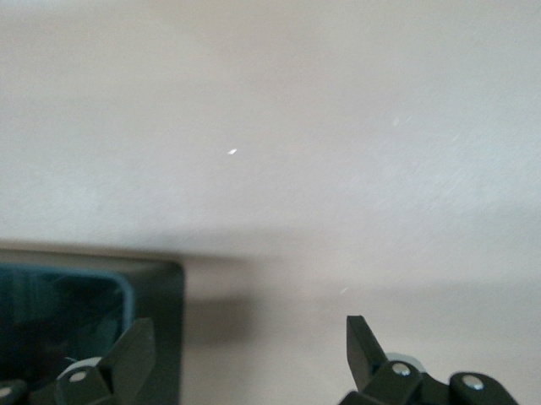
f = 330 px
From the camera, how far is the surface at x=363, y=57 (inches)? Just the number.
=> 10.1
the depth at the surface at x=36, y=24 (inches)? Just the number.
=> 11.6
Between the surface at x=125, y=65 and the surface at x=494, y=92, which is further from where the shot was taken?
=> surface at x=125, y=65
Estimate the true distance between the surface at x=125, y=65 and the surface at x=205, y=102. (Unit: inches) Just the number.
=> 3.2
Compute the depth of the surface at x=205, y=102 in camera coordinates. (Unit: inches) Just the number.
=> 10.8
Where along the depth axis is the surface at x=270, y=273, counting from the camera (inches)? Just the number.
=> 10.5
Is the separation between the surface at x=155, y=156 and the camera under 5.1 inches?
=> No
